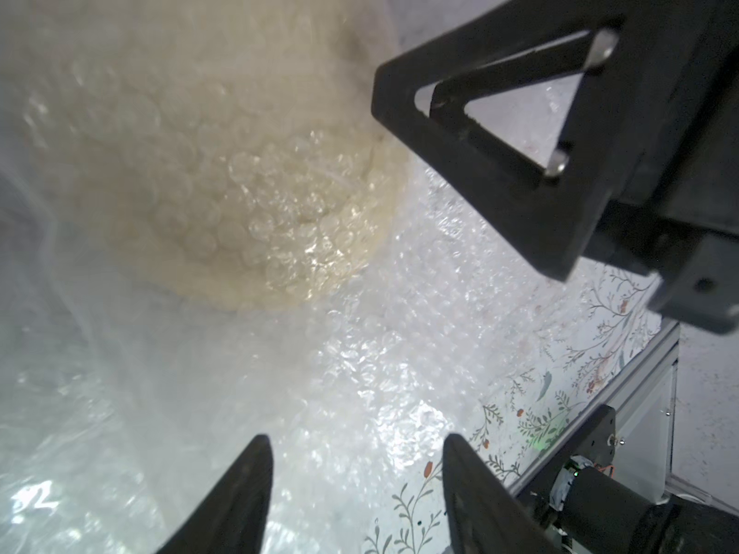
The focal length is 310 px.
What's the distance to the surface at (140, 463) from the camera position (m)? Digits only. 0.118
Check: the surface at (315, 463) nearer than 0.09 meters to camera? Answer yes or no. no
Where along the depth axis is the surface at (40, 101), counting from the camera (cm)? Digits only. 9.0
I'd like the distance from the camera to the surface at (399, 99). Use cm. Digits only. 9.8
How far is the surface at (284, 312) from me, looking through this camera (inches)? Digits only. 5.4
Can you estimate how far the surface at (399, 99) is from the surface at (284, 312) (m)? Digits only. 0.091
